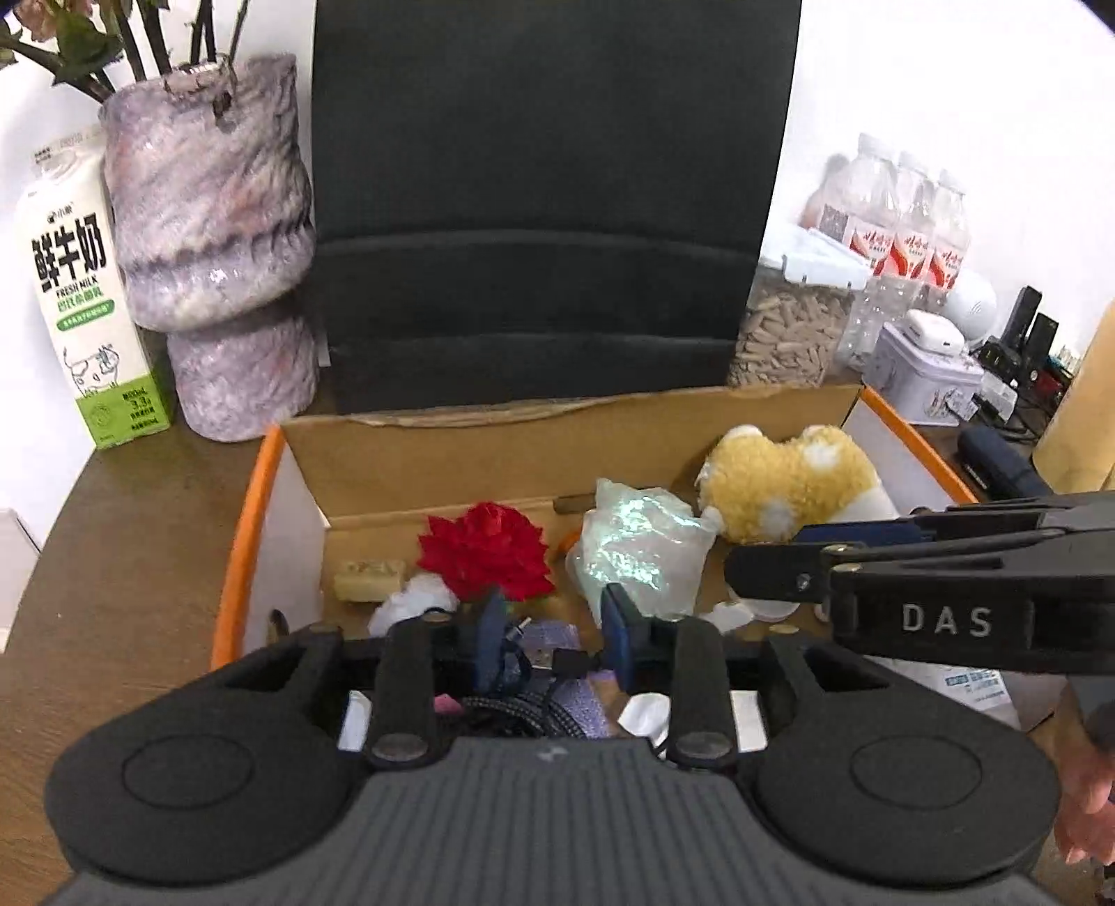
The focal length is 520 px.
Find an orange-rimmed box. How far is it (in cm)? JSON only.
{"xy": [244, 530], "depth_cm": 16.4}
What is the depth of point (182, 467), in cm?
28.4
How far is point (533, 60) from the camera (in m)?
0.20
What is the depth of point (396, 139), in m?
0.21
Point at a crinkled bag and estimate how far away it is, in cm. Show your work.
Pixel: (642, 551)
Edge pixels: (578, 541), (701, 580)
Span in pixels = √((701 − 578)² + (580 − 541)²) = 129 px
Real span ≈ 5.2 cm
Depth = focal length × real span / span in pixels = 520 × 5.2 / 129 = 21.0 cm
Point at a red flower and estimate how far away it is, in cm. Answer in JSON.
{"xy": [485, 555], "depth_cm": 21.2}
